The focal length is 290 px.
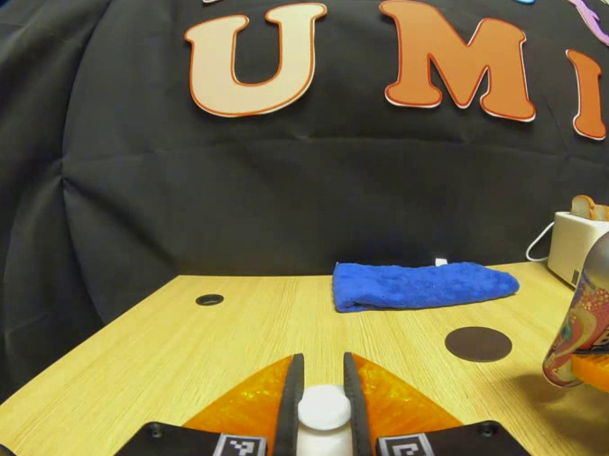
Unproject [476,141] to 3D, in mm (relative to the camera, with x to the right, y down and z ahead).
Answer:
(364, -214, 514)

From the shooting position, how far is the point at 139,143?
54.7cm

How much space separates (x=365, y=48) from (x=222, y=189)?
1.491 feet

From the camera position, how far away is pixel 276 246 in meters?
0.621

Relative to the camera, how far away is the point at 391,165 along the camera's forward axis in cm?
55.5

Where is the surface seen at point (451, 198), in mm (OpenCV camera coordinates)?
(314, -74, 561)

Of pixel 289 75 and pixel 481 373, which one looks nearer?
pixel 481 373

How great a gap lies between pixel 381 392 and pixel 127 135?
2.271 ft

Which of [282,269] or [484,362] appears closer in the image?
[484,362]

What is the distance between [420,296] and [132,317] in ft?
1.688

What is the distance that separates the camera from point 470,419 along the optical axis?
177 millimetres

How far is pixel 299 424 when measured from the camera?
0.263 feet

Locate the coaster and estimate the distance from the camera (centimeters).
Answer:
[478, 343], 30.5 centimeters

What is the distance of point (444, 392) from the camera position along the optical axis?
0.228m

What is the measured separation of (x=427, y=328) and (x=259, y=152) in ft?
1.558

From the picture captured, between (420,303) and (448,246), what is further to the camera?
(448,246)

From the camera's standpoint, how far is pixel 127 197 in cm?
57.2

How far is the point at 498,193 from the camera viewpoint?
1.784ft
